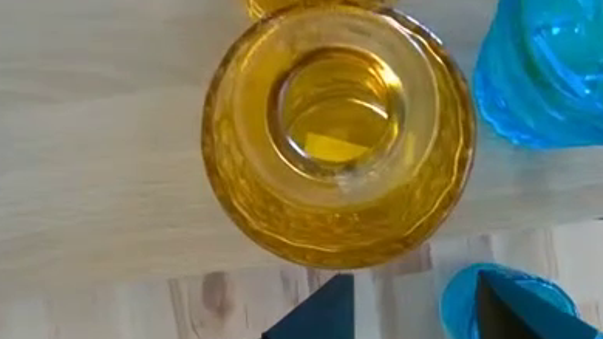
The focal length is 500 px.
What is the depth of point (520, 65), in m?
0.140
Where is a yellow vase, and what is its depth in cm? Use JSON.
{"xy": [337, 115], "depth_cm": 11.4}
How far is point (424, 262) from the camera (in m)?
0.355
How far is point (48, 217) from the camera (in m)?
0.205
